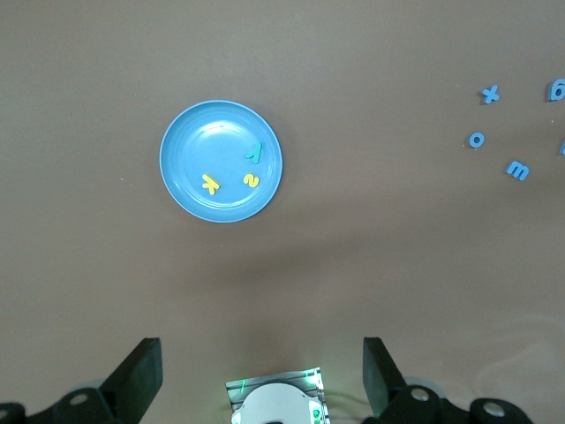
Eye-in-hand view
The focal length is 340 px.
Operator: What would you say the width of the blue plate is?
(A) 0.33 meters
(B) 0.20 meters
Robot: B
